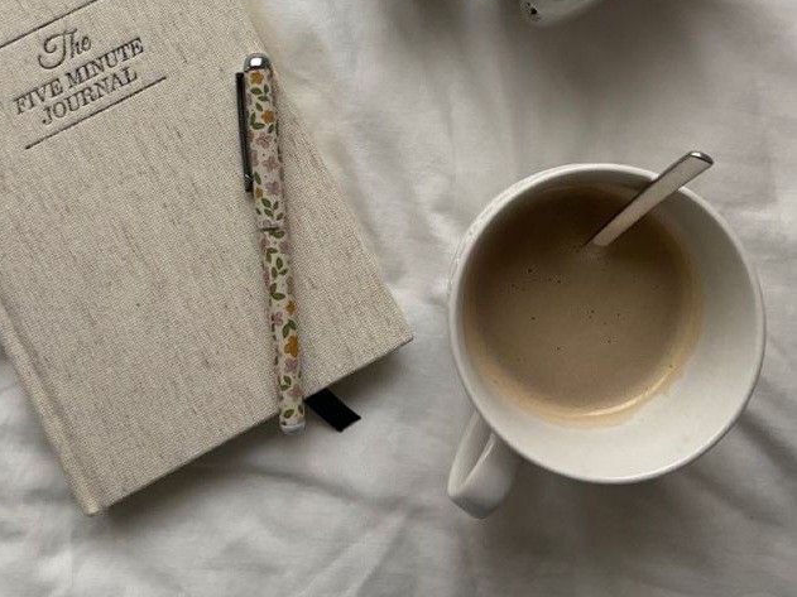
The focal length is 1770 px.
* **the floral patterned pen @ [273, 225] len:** 126 mm
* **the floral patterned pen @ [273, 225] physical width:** 9 mm
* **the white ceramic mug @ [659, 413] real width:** 103 mm
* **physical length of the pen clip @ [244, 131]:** 40 mm
